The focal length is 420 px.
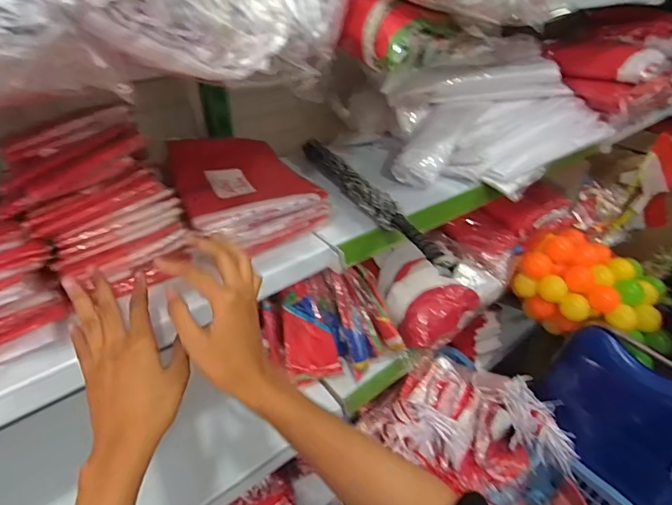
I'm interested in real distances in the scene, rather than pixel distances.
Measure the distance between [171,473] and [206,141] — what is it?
1.818 ft

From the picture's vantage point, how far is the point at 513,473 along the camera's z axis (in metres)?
0.87

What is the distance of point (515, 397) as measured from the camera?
92.9 cm

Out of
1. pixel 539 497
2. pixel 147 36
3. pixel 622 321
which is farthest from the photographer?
pixel 539 497

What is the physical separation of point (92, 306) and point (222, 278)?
12.1 centimetres

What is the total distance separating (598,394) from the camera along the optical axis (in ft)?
3.47

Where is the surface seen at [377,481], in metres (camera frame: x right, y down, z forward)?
(0.037, 0.202, 0.388)

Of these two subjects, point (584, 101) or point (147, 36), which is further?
point (584, 101)

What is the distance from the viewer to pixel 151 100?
696 mm

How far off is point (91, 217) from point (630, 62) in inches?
45.19

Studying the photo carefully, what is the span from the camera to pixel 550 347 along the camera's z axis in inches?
59.58

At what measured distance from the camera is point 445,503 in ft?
1.27

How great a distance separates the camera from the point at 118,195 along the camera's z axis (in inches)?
19.50

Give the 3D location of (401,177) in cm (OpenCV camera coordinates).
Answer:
(12.2, -14.2, 76.0)

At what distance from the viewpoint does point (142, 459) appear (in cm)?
33.5

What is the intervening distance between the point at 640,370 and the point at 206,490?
827 millimetres

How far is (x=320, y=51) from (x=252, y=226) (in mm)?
288

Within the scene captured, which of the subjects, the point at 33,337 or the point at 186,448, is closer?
the point at 33,337

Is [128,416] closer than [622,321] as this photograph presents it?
Yes

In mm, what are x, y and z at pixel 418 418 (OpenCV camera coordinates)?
(159, 315, 823)

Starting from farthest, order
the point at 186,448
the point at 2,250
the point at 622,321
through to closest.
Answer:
the point at 622,321 → the point at 186,448 → the point at 2,250

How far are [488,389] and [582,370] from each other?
29.4 centimetres

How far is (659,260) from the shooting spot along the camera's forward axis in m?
0.98
